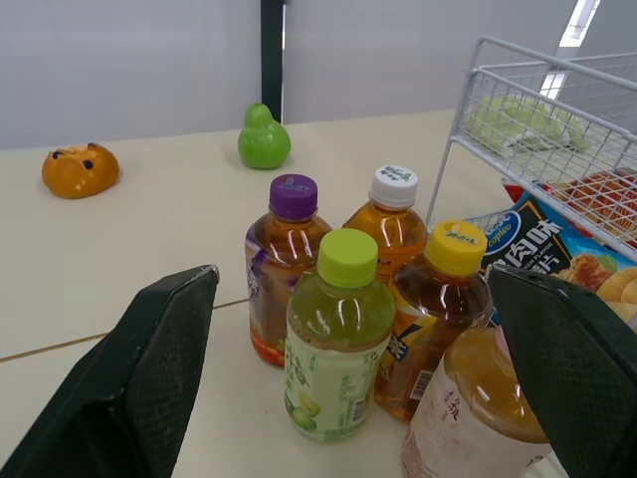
the purple-cap bottle located at 293,191 z distance from camera: 235 millimetres
the green-capped bottle located at 341,308 depth (from camera): 201 millimetres
the purple-cap bottle located at 293,191 physical width: 28 millimetres
required jaw opening for the green-capped bottle located at 341,308: 56 millimetres
